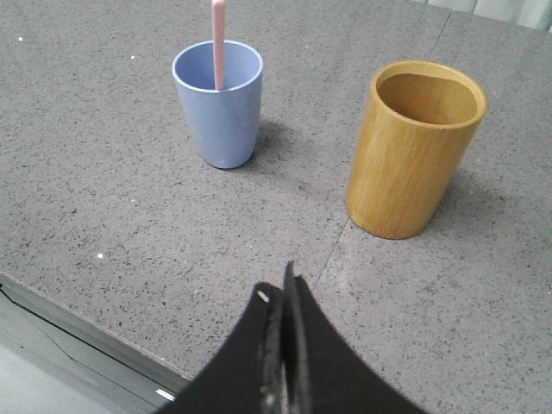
distance from camera to point <143, 145>: 0.456 m
point <22, 166> depth from viewpoint: 0.433 m
shallower of point <474, 235> and point <502, 59>: point <474, 235>
distance between point <502, 59> and point <394, 69>: 0.331 m
point <394, 69> z-depth: 0.328 m
sensor-to-point <373, 325> distance: 0.330 m
depth at point <246, 206>: 0.403 m
